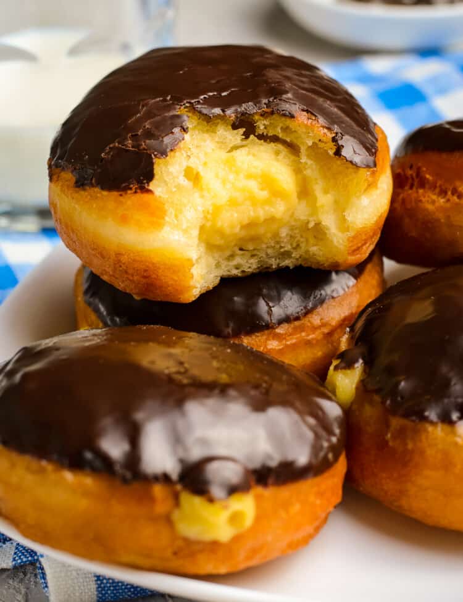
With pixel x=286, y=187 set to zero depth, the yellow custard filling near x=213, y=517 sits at -6 cm.
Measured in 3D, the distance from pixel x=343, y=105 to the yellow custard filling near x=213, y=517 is 13 cm.
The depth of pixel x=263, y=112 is 33 cm.
